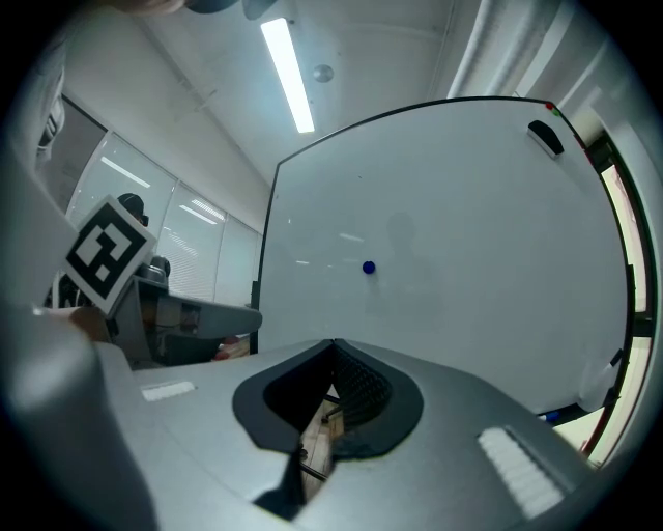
Looking at the surface at x=390, y=266 and the surface at x=308, y=177, the camera sits closer to the surface at x=390, y=266.
For the surface at x=442, y=319 versus the surface at x=275, y=279, the deeper object is the surface at x=275, y=279.
The surface at x=442, y=319 and the surface at x=265, y=145 sit about 3004 mm from each other.
